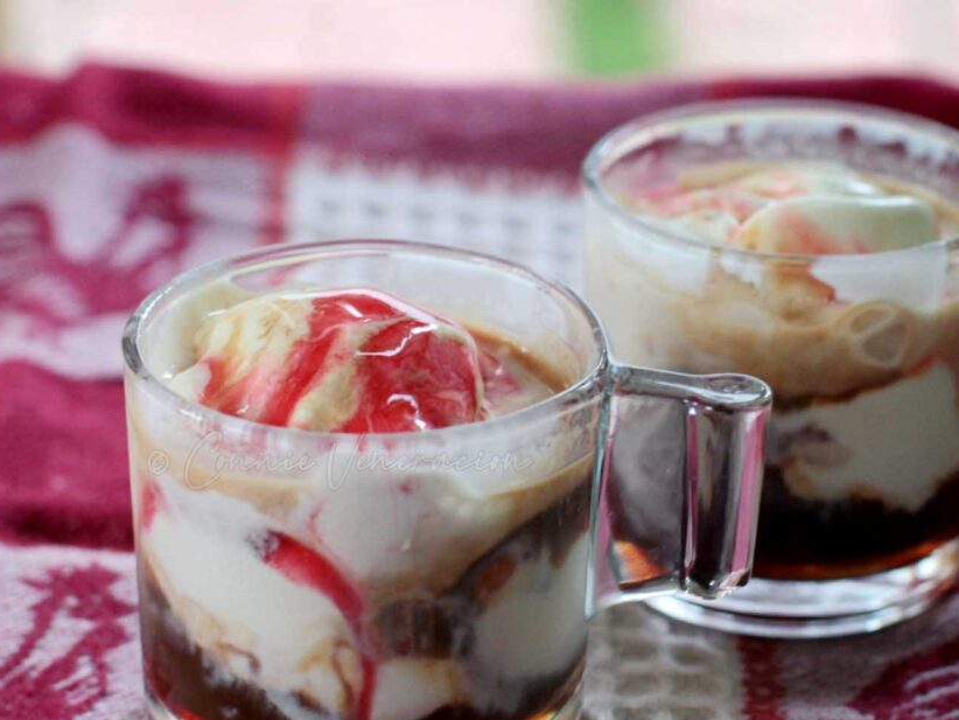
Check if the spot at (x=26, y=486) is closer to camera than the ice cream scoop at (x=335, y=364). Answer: No
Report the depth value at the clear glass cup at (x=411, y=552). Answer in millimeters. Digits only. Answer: 423
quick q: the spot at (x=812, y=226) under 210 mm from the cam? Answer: No
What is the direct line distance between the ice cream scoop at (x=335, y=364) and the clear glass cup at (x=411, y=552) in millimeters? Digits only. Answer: 35
